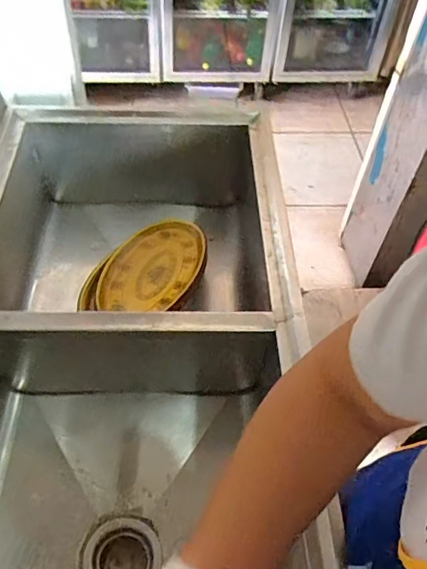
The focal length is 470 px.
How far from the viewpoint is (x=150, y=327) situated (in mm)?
613

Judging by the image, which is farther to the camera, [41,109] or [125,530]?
[41,109]

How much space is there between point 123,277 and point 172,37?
6.329 ft

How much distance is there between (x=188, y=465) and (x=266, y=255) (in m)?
0.345

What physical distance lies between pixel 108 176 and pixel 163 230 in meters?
0.184

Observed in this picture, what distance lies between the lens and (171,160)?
3.269ft

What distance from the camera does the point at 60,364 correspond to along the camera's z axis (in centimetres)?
74.9

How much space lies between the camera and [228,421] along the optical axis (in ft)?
2.508

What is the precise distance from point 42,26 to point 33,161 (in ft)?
0.867

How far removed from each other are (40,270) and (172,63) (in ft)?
6.640

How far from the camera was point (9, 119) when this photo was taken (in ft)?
2.785

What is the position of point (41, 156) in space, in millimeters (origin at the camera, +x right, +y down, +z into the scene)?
(-345, -252, 953)

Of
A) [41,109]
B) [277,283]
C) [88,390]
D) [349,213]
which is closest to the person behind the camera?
[277,283]

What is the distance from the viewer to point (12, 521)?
2.048 ft

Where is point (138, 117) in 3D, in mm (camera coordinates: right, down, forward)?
(-146, -318, 934)

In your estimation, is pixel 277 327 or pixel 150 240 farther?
pixel 150 240

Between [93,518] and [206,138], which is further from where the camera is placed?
[206,138]

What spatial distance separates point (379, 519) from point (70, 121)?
0.838 m

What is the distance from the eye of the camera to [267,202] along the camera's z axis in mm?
776

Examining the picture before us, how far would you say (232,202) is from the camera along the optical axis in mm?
1069

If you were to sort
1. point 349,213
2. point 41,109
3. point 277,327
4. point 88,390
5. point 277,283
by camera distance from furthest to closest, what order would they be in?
1. point 349,213
2. point 41,109
3. point 88,390
4. point 277,283
5. point 277,327

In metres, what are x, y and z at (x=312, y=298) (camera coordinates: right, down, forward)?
(0.373, 0.057, 1.837)

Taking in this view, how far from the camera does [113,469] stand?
698 mm
